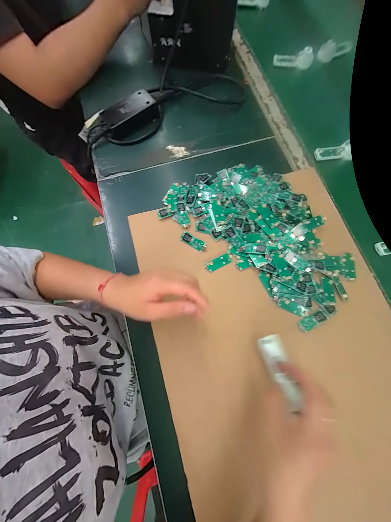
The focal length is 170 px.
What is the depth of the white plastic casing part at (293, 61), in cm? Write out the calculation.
Opposite edges: (273, 65), (314, 55)
Actual size ≈ 10.7 cm
Size in pixels = √((314 − 273)² + (65 − 55)²) = 42 px
Distance = focal length × actual size ÷ size in pixels = 170 × 10.7 ÷ 42 = 43.3 cm
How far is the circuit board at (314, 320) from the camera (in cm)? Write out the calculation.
Opposite edges: (299, 329), (325, 313)
Actual size ≈ 5.0 cm
Size in pixels = √((325 − 299)² + (329 − 313)²) = 31 px
Distance = focal length × actual size ÷ size in pixels = 170 × 5.0 ÷ 31 = 27.4 cm
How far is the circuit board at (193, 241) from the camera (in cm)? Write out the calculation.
Opposite edges: (181, 234), (205, 249)
Actual size ≈ 5.2 cm
Size in pixels = √((205 − 181)² + (249 − 234)²) = 28 px
Distance = focal length × actual size ÷ size in pixels = 170 × 5.2 ÷ 28 = 31.6 cm
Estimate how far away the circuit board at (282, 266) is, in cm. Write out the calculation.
Opposite edges: (274, 252), (286, 277)
Actual size ≈ 4.7 cm
Size in pixels = √((286 − 274)² + (277 − 252)²) = 28 px
Distance = focal length × actual size ÷ size in pixels = 170 × 4.7 ÷ 28 = 28.5 cm
